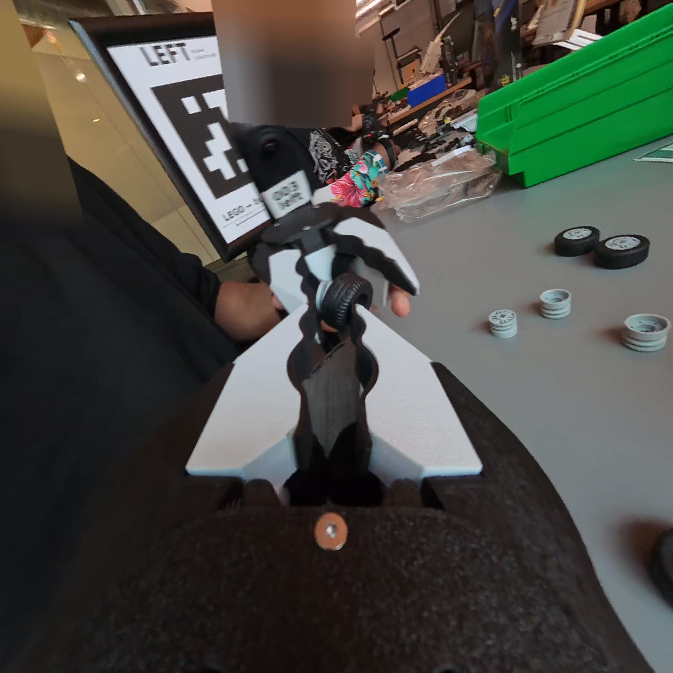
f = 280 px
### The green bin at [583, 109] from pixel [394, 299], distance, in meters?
0.345 meters.

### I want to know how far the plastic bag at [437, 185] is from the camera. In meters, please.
0.447 meters.

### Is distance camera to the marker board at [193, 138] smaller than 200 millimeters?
No.

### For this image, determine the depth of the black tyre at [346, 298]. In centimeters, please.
13.5 centimeters.

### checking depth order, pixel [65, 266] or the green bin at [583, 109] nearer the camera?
Pixel [65, 266].

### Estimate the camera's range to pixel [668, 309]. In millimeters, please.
177 millimeters.

